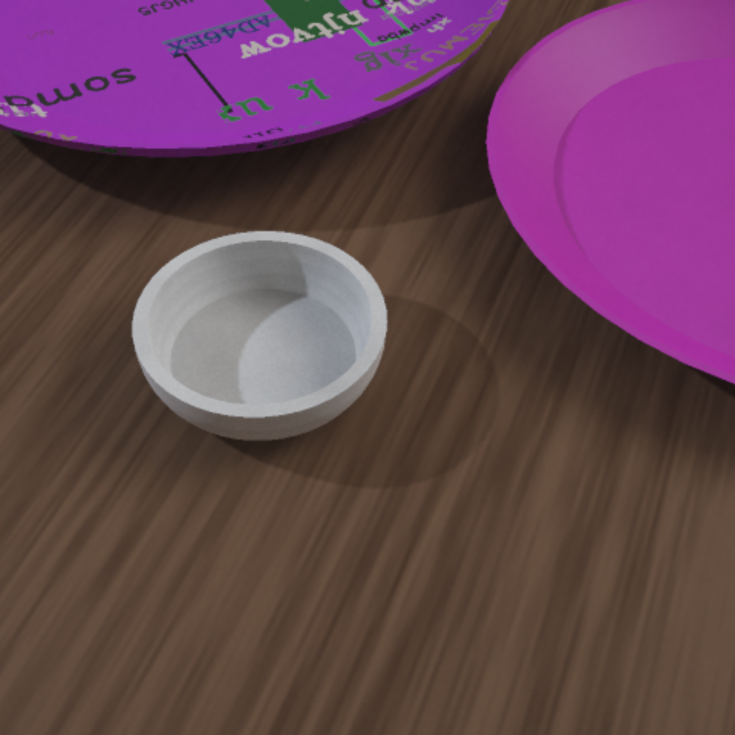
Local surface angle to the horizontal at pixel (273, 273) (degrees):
67 deg
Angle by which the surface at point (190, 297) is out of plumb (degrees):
23 deg
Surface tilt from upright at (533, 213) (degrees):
56 deg
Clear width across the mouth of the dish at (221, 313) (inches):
2.4in
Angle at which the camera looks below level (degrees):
50 deg
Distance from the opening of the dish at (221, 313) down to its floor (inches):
0.6in
